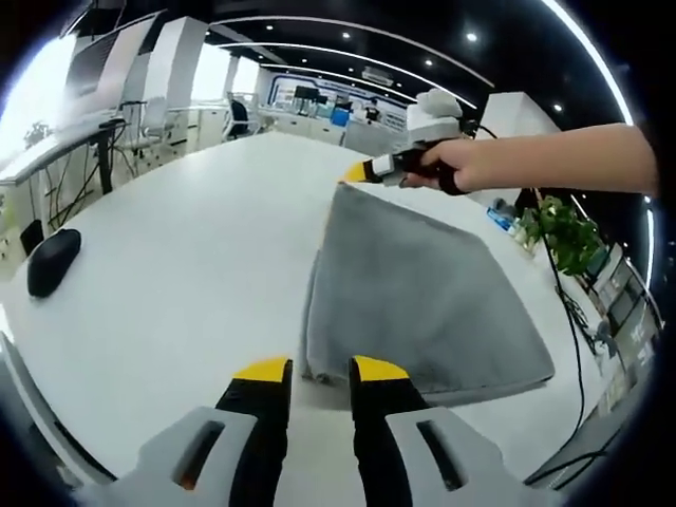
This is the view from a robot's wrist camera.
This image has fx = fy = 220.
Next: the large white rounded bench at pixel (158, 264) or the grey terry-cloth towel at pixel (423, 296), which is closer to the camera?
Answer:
The large white rounded bench.
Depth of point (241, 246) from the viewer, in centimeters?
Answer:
21.8 cm.
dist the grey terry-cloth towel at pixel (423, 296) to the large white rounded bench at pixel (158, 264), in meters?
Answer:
0.271 m.
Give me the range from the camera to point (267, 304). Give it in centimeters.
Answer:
17.1 cm.
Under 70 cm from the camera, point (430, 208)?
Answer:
Yes.
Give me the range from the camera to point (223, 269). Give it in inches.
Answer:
7.3 in.
